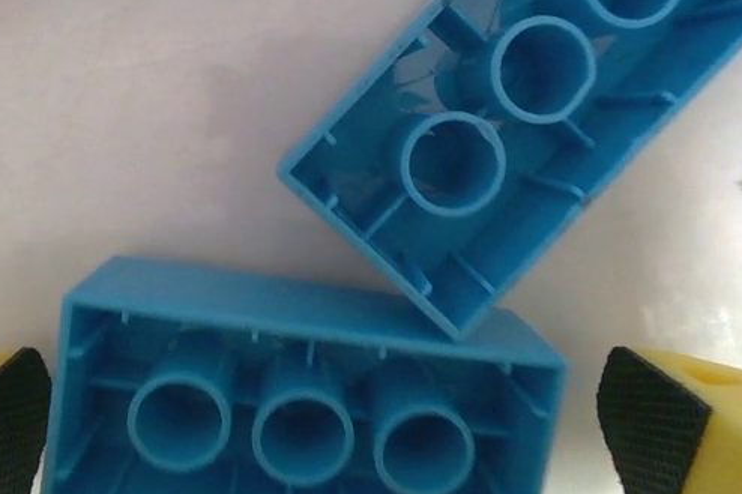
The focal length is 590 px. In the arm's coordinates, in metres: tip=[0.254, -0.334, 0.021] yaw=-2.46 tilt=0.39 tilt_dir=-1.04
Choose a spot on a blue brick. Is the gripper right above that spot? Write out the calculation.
Blue brick: pixel (220, 394)
Going straight down, the gripper lands at: (323, 379)
Error right in the picture ≈ -0.015 m
Error up in the picture ≈ 0.006 m, ignoring height (the point only appears below the landing spot because of the viewpoint)
Picture right, in the arm's axes = (cos(yaw), sin(yaw)) = (cos(-2.46), sin(-2.46)) = (-0.777, -0.630)
Picture up, in the arm's axes = (-sin(yaw), cos(yaw)) = (0.630, -0.777)
Move = error right × picture right + error up × picture up = -0.015 × (-0.777, -0.630) + 0.006 × (0.630, -0.777) = (0.015, 0.005) m
Target = tip + move = (0.254, -0.334) + (0.015, 0.005) = (0.269, -0.329) m
Length of the move = √(0.015² + 0.005²) = 0.016 m
Lined up (within 0.02 m)? 0.016 < 0.02, so yes
